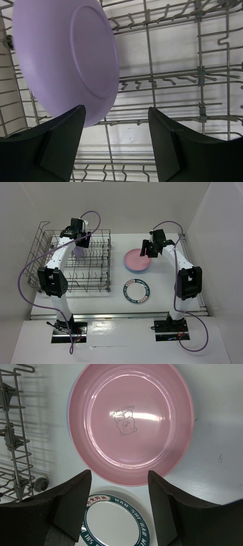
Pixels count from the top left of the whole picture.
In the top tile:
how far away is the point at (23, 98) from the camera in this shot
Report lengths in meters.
0.403 m or so.
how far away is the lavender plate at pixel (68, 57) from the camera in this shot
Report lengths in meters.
0.156 m or so.
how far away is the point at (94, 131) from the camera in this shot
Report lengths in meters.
0.378 m or so.
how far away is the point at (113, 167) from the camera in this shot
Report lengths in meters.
0.383 m or so.
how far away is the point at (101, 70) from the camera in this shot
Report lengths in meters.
0.207 m or so.
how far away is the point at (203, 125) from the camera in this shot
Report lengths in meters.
0.315 m or so.
